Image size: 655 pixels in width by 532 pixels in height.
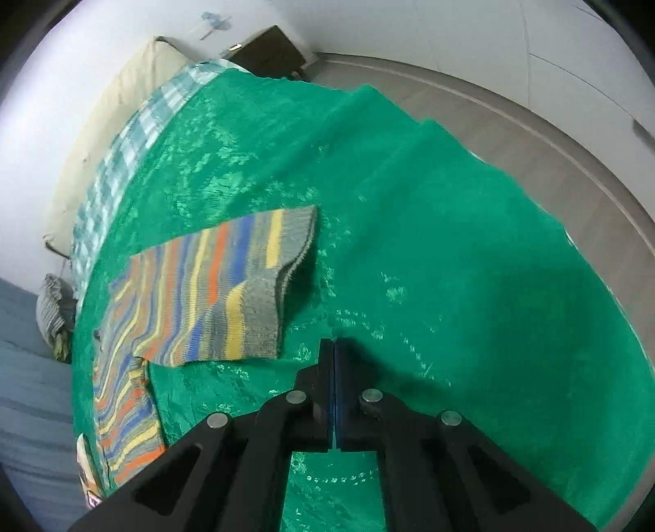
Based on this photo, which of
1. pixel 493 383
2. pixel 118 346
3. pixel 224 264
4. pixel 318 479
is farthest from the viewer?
pixel 118 346

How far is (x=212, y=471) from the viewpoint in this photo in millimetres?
45

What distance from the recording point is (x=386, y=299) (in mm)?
117

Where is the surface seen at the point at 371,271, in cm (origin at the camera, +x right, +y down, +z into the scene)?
(2.1, -0.4, 12.4)

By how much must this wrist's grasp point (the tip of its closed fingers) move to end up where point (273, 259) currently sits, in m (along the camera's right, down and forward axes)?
(-0.036, -0.049, 0.024)

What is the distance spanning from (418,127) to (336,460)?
0.650 ft

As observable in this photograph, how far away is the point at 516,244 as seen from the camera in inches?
3.65

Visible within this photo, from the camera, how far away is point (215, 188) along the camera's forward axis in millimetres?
228

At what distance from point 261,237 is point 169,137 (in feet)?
2.17

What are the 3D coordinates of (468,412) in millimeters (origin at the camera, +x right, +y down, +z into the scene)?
(62, 59, 87)

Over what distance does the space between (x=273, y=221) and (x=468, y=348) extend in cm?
13.6

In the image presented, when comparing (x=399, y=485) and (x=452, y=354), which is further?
(x=452, y=354)

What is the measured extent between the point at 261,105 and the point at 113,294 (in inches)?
16.01

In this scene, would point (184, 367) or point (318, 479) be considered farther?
point (184, 367)

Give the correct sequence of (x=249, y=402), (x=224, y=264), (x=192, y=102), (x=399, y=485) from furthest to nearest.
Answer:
1. (x=192, y=102)
2. (x=224, y=264)
3. (x=249, y=402)
4. (x=399, y=485)

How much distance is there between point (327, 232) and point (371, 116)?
9.2 centimetres

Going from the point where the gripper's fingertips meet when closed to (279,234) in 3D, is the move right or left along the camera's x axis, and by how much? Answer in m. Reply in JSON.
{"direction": "left", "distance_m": 0.033}

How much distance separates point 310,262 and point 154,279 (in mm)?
222

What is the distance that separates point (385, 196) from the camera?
0.420ft

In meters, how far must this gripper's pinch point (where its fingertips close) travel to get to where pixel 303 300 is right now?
0.03

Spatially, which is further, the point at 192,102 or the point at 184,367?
the point at 192,102

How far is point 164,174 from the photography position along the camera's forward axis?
15.05 inches

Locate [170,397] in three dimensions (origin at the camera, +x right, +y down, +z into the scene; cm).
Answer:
(-15.4, 11.4, 18.9)

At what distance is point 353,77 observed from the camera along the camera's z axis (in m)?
1.01

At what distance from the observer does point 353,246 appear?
13.1 cm

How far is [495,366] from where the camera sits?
86 millimetres

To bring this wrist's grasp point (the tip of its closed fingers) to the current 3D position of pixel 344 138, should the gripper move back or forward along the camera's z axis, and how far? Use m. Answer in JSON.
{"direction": "forward", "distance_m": 0.025}
